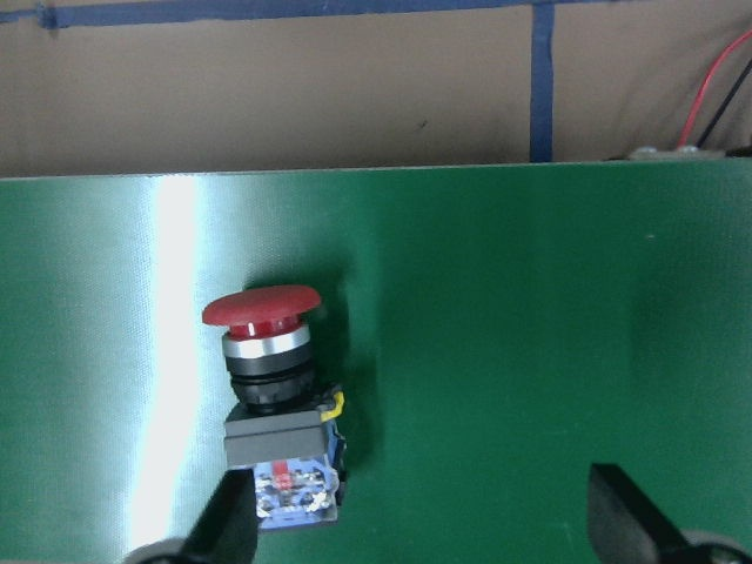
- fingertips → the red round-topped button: 71mm
